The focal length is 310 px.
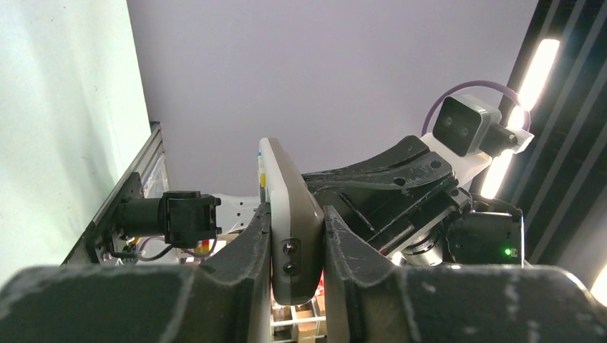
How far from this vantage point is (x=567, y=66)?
1.74 m

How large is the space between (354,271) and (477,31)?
88.7 cm

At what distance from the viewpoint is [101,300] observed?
0.03 meters

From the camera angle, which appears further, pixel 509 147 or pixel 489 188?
pixel 489 188

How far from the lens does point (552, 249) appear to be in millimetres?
1835

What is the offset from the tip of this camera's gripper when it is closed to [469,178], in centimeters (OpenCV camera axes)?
(13.7, -1.4, 10.6)

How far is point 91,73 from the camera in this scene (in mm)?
420

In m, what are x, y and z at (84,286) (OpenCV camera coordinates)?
(-0.024, 0.013, 0.033)

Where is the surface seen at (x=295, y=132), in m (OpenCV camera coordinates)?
(-0.026, -0.102, 0.799)

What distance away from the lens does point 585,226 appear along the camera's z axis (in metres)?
1.64

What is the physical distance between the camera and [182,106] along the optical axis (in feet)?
2.34

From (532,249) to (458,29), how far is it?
6.065 feet

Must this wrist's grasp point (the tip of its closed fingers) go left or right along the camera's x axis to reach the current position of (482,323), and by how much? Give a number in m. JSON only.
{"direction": "right", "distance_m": 0.020}

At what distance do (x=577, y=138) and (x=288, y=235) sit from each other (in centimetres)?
219.3

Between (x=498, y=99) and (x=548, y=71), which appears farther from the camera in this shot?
(x=548, y=71)

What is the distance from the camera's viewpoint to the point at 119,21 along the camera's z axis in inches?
20.39

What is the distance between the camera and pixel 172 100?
2.304 feet

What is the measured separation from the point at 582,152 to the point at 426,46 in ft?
5.02

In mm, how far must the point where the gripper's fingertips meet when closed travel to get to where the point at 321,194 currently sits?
70

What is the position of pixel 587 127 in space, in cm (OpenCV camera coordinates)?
(151.3, -23.9, 163.9)

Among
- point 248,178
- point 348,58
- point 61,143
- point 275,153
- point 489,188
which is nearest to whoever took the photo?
point 275,153

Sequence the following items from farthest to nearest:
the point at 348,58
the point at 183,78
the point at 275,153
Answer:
the point at 348,58 → the point at 183,78 → the point at 275,153

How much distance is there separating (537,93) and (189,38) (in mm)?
2110

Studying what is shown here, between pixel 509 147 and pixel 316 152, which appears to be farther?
pixel 316 152

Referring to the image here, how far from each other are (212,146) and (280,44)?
0.969ft

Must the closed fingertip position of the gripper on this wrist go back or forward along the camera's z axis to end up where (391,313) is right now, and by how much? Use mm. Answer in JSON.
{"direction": "back", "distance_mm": 106}

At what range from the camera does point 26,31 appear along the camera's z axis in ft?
0.97
